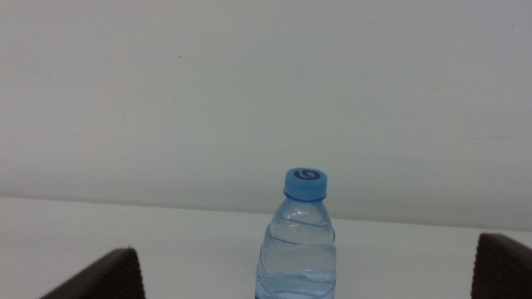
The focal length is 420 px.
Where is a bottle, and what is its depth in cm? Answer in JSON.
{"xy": [296, 259], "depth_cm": 35.0}
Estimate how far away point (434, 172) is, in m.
0.656
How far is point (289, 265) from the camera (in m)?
0.351
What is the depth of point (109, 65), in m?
0.592
